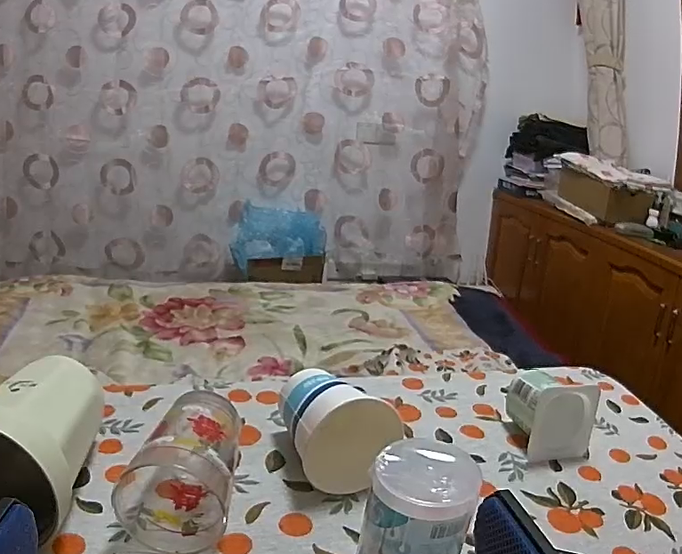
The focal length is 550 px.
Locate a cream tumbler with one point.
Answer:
(13, 449)

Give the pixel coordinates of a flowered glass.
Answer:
(181,485)

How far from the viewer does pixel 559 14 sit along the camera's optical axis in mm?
2269

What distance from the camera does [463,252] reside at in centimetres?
247.6

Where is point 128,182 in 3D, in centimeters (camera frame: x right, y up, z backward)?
(-83.2, 39.3, -204.8)

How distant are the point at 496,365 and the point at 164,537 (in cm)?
99.2

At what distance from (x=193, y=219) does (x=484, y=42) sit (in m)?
1.471

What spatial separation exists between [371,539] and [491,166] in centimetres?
234.4

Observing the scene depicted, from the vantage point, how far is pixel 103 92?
75.61 inches

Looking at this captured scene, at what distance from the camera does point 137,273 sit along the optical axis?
7.086ft

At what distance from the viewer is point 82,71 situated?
6.133 feet

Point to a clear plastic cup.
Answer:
(413, 533)

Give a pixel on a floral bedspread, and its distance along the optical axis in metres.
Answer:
(205, 329), 1.251 metres

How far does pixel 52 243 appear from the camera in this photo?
6.645 feet

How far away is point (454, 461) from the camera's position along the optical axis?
0.260 m

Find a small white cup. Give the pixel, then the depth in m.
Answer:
(554, 413), 0.392 m

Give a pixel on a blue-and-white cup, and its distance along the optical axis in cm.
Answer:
(333,437), 33.1 cm

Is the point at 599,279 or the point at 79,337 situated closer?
the point at 79,337

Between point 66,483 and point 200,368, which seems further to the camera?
point 200,368

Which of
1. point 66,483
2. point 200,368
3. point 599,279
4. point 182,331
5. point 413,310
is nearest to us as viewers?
point 66,483

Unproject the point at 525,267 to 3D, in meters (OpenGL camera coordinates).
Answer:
(0.778, 0.055, -2.222)

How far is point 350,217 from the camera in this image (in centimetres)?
229.8

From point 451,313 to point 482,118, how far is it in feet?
3.942
